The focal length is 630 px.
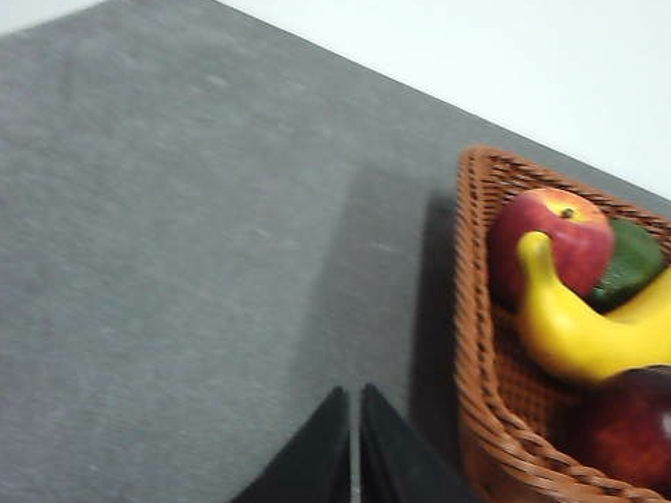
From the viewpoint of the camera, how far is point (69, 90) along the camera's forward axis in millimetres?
417

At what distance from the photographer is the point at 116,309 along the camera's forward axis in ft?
0.921

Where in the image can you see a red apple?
[551, 235]

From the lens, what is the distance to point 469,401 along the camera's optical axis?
0.226 meters

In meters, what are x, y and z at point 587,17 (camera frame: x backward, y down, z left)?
(-0.631, -0.234, -0.252)

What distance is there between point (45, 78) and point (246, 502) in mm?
405

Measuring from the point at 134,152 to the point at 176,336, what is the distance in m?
0.150

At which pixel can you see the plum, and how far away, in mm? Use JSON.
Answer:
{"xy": [656, 429], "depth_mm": 251}

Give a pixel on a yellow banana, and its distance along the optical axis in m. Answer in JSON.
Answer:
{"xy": [625, 322], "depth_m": 0.332}

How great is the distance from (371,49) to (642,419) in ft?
1.708

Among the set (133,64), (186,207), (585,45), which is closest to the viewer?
(186,207)

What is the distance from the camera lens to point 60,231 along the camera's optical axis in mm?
307

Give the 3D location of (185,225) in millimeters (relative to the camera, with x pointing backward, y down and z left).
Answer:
(-347, -14, 81)

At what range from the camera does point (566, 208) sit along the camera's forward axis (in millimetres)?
360

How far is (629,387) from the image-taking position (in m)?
0.267

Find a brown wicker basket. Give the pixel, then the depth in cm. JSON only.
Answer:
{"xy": [485, 379], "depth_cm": 23.6}

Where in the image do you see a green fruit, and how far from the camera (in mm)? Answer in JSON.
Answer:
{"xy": [632, 259], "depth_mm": 384}

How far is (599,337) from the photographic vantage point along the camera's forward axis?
307 mm

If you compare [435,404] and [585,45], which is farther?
[585,45]

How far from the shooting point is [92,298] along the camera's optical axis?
28.1cm

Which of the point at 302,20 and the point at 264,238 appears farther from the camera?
the point at 302,20

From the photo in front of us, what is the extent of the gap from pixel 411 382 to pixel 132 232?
15.9cm
